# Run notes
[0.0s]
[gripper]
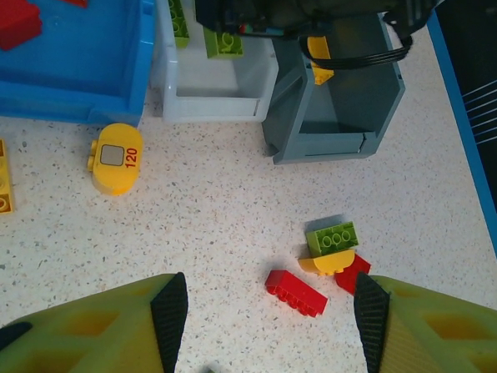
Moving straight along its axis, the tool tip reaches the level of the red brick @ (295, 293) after 7.1 inches.
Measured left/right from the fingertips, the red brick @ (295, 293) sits 1.0 inches right.
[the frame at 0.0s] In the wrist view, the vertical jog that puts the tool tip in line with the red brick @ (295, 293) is 7.8 inches down.
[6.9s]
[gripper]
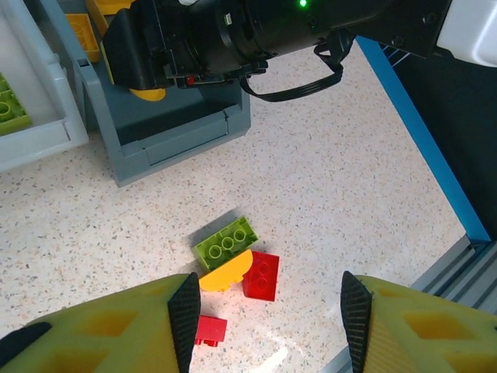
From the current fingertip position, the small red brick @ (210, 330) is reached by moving 2.2 inches left, 7.5 inches down and 5.1 inches forward.
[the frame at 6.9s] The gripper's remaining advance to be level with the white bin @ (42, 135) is 7.6 inches.
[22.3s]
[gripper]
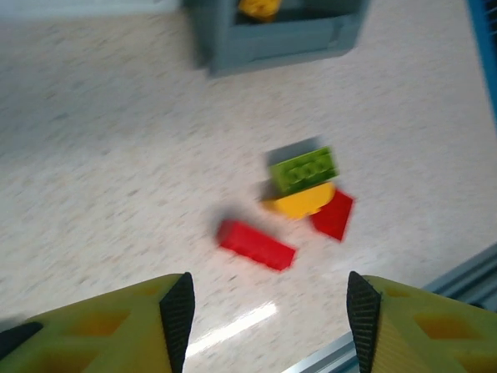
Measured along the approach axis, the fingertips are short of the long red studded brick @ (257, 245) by 5.5 inches.
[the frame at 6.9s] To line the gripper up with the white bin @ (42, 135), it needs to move 7.9 inches left.
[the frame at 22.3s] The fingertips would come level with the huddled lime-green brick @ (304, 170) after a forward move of 8.2 inches.
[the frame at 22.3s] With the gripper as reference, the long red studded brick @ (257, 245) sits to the left.
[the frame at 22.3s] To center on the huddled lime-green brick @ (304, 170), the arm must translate right.
